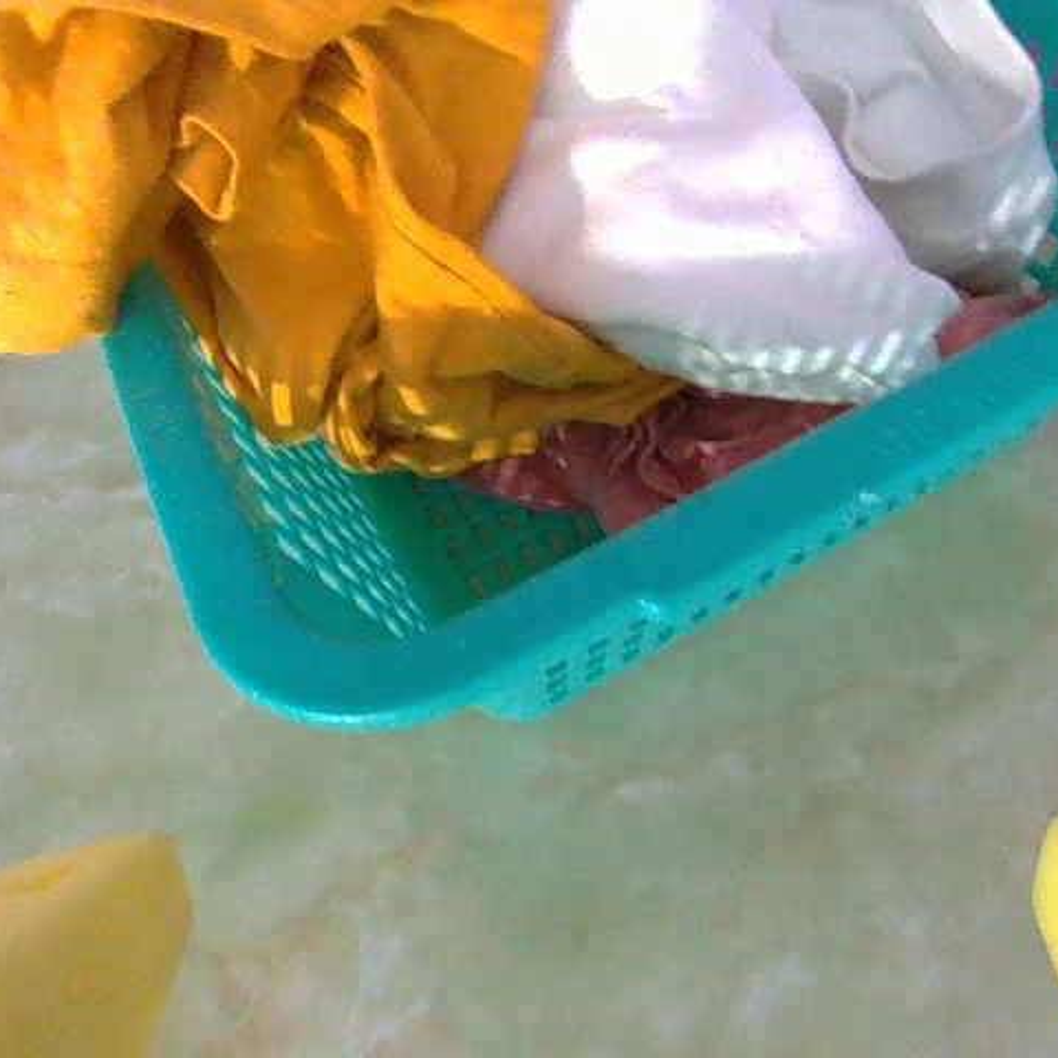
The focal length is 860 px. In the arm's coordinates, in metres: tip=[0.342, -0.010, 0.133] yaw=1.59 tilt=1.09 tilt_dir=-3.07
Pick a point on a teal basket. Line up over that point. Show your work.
Teal basket: pixel (765, 552)
Going straight down, the gripper lands at: (669, 1023)
Error right in the image ≈ 0.024 m
Error up in the image ≈ 0.052 m
Image right, in the arm's axes = (cos(yaw), sin(yaw)) = (cos(1.59), sin(1.59)) = (-0.019, 1.000)
Image up, in the arm's axes = (-sin(yaw), cos(yaw)) = (-1.000, -0.019)
Move = error right × image right + error up × image up = 0.024 × (-0.019, 1.000) + 0.052 × (-1.000, -0.019) = (-0.052, 0.023) m
Target = tip + move = (0.342, -0.010) + (-0.052, 0.023) = (0.290, 0.013) m
Length of the move = √((-0.052)² + 0.023²) = 0.057 m
Lined up before moving (within 0.02 m)? 0.057 ≥ 0.02, so no
